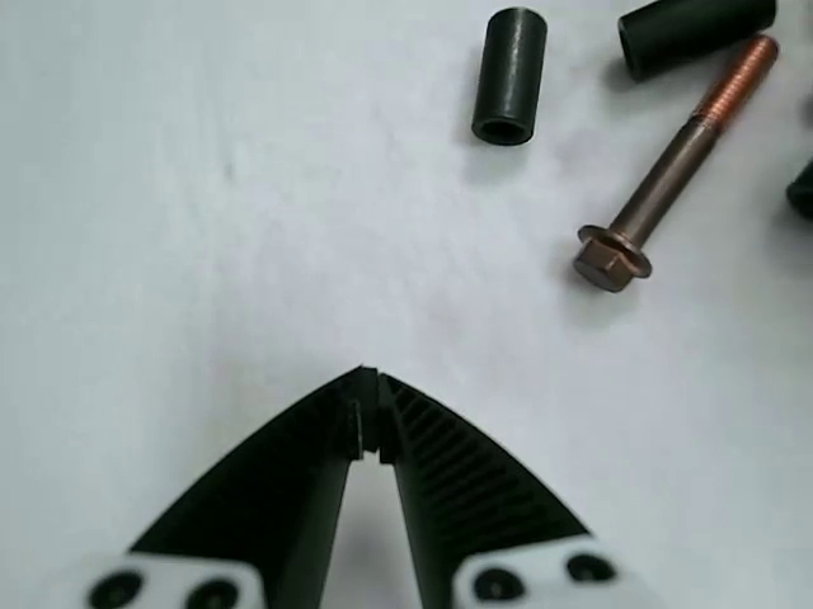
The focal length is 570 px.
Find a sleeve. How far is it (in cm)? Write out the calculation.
Location: (510, 76)
Edge pixels: (480, 72), (540, 80)
Apparent size = sqrt((540 - 480)^2 + (80 - 72)^2) = 61 px
Real size: about 1.7 cm
Depth = focal length * real size / apparent size = 570 * 1.7 / 61 = 15.9 cm
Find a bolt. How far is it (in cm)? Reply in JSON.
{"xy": [667, 171], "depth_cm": 14.2}
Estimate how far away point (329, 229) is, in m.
0.186
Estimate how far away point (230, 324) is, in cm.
19.0
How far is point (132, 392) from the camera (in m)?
0.198
